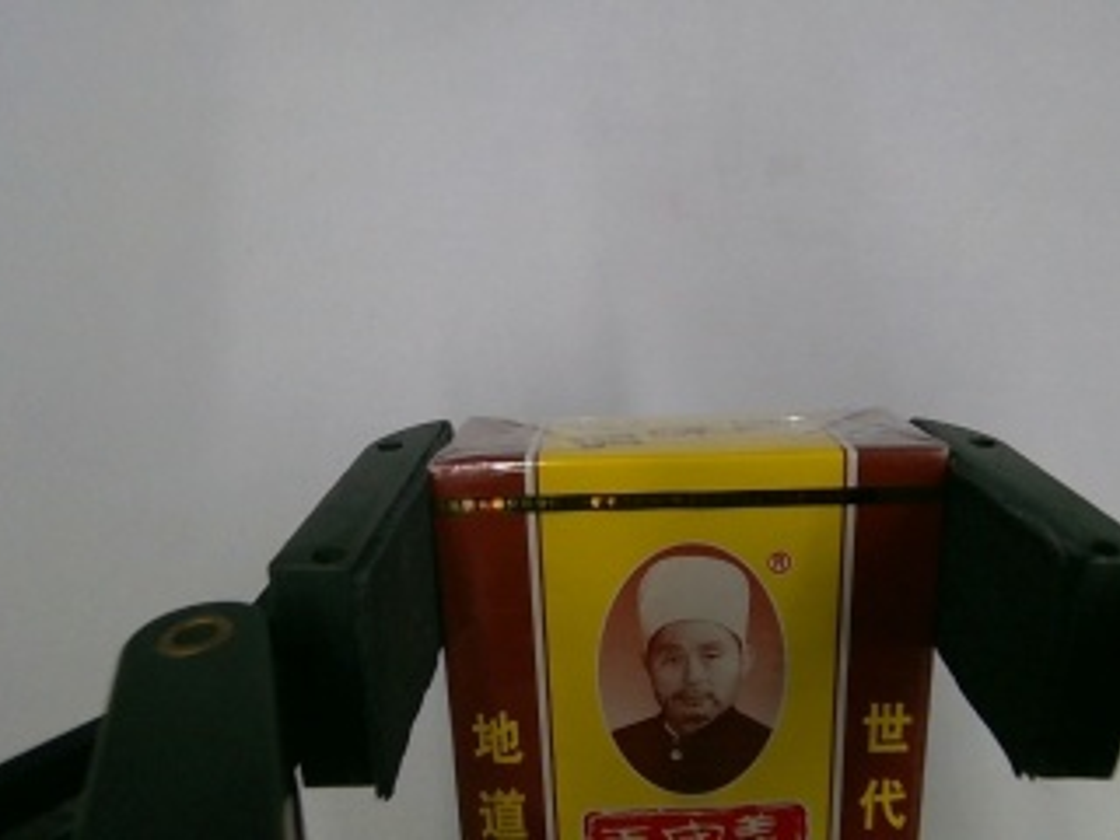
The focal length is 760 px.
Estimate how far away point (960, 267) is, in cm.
18.2
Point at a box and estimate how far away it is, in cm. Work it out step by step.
Pixel: (691, 554)
Edge pixels: (447, 635), (929, 622)
Size in pixels = sqrt((929 - 447)^2 + (635 - 622)^2) = 482 px
Real size ≈ 5.5 cm
Distance = focal length * real size / size in pixels = 760 * 5.5 / 482 = 8.7 cm
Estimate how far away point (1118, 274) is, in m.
0.189
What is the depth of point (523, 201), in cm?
16.7
